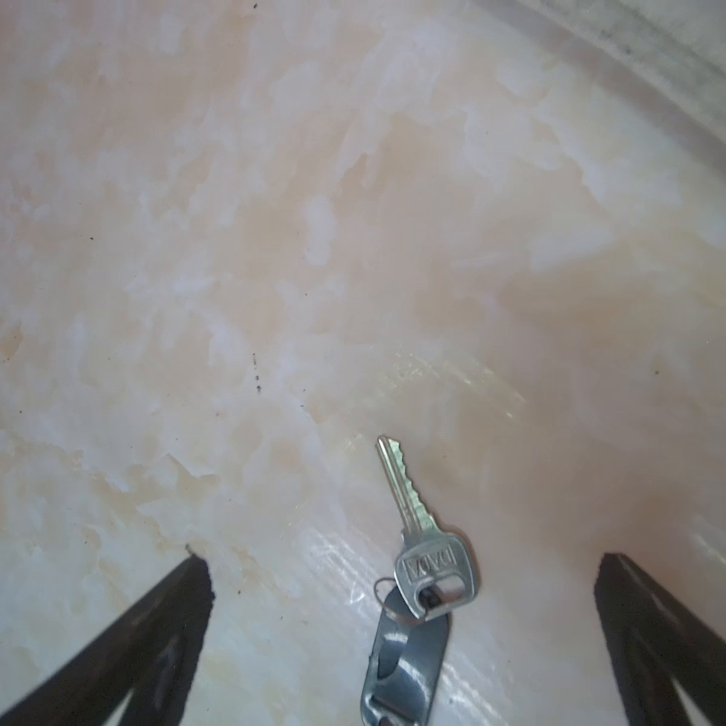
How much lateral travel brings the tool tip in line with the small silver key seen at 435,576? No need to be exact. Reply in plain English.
Something like 1 cm to the right.
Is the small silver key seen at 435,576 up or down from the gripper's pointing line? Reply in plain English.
It's down.
